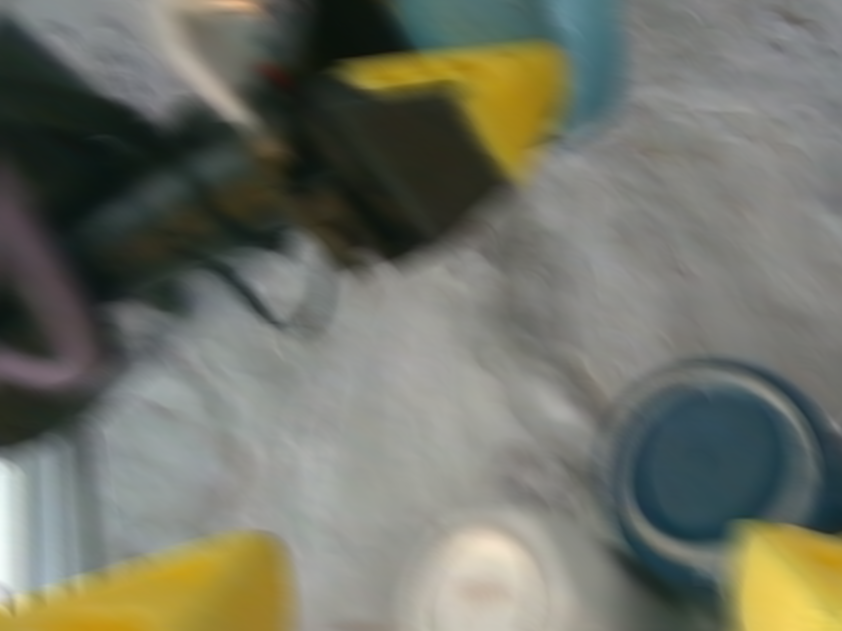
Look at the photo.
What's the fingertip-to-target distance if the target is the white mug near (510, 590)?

159 mm

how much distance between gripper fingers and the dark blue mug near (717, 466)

179 mm

